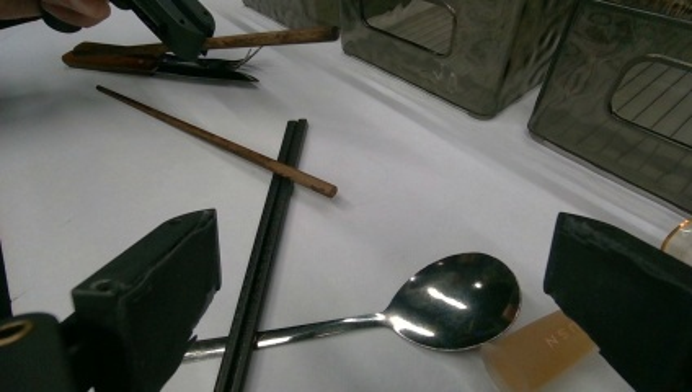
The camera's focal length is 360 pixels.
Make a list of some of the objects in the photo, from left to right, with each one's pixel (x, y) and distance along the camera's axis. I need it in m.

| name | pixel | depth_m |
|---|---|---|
| black chopstick | [240, 340] | 0.143 |
| silver metal spoon | [454, 302] | 0.132 |
| gray transparent plastic bin | [479, 56] | 0.204 |
| gray transparent plastic bin | [655, 40] | 0.143 |

